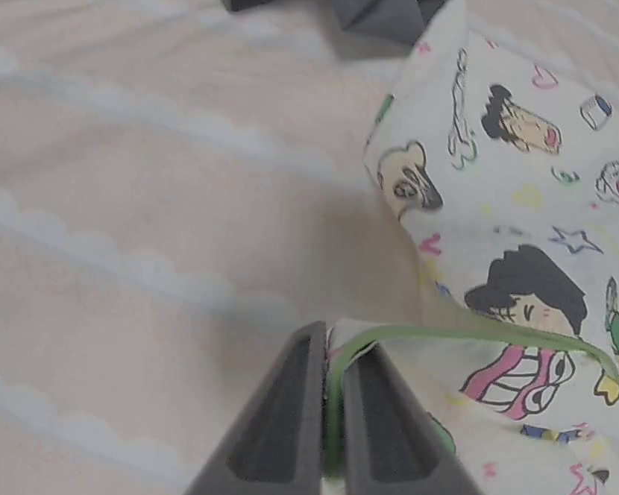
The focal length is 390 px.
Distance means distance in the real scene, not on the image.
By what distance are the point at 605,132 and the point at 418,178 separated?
18.3 centimetres

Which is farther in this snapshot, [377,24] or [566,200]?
[566,200]

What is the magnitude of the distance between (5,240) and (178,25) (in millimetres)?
154

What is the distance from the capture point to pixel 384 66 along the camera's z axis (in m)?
0.218

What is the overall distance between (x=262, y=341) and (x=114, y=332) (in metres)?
0.065

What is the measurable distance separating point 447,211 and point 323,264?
0.066 m

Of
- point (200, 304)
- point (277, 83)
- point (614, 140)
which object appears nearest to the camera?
point (200, 304)

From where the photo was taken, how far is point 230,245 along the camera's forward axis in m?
0.182

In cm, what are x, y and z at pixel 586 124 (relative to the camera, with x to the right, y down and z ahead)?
(20.7, -8.0, 23.6)

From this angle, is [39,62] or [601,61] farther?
[601,61]

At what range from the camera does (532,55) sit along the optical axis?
0.246 meters

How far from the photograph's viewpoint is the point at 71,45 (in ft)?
0.608

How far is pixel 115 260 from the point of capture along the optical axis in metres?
0.172

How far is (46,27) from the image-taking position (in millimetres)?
184

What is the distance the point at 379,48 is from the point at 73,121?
0.188 metres

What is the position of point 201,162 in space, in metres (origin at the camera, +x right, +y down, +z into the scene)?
(-0.054, -0.041, 0.187)

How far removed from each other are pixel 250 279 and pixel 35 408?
115 millimetres

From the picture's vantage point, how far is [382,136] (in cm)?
18.9

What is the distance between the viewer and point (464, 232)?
7.17 inches

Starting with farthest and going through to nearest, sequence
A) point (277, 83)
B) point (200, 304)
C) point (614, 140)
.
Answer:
point (614, 140)
point (277, 83)
point (200, 304)

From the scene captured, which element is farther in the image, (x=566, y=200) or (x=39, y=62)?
(x=566, y=200)

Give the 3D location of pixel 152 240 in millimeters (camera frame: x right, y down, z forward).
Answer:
(-73, -1, 176)

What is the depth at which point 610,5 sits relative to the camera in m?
0.293
